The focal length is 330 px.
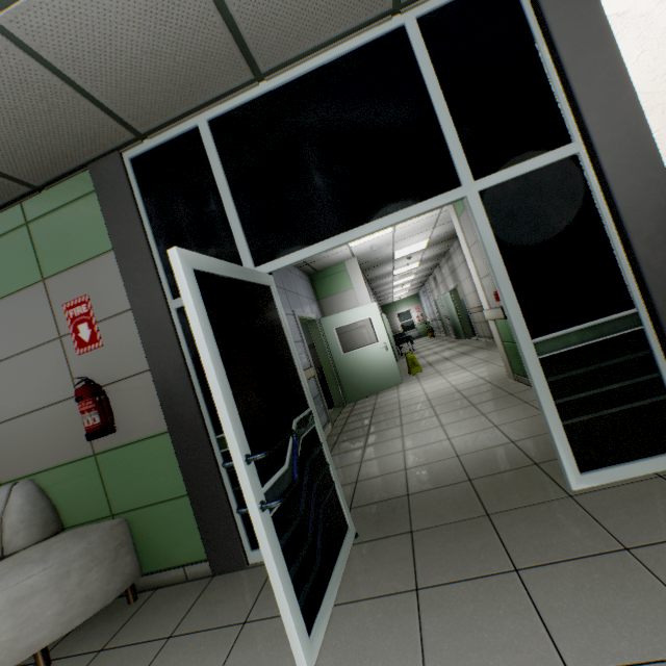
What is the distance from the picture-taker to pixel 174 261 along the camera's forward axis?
1.52m

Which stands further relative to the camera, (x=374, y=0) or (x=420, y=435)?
(x=420, y=435)

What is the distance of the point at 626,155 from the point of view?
6.38ft

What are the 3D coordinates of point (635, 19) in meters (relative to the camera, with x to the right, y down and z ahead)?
(1.77, -1.84, 1.95)

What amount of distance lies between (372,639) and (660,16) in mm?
3690

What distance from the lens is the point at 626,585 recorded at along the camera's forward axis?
138 centimetres

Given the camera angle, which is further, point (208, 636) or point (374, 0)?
point (374, 0)

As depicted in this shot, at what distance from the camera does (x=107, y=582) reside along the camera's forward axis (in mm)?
2303

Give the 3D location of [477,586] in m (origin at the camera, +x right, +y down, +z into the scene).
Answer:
(0.70, 1.23, 1.62)

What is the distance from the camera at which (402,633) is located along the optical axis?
1502 millimetres

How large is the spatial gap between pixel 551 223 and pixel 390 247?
6463mm

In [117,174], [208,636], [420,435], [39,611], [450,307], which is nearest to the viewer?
[208,636]

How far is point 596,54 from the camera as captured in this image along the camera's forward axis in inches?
77.4

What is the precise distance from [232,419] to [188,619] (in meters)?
1.57

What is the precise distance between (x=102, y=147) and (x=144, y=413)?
2.04 meters

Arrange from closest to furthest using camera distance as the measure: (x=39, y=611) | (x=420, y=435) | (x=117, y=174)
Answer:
1. (x=39, y=611)
2. (x=117, y=174)
3. (x=420, y=435)

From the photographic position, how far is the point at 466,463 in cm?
290

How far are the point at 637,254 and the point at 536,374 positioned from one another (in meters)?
0.88

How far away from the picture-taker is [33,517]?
8.40ft

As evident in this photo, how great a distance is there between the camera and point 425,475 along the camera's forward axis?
9.66 ft

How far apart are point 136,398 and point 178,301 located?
2.74ft

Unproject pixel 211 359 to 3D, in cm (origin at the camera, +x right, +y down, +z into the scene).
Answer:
(-54, 12, 149)

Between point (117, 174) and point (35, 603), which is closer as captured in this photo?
point (35, 603)
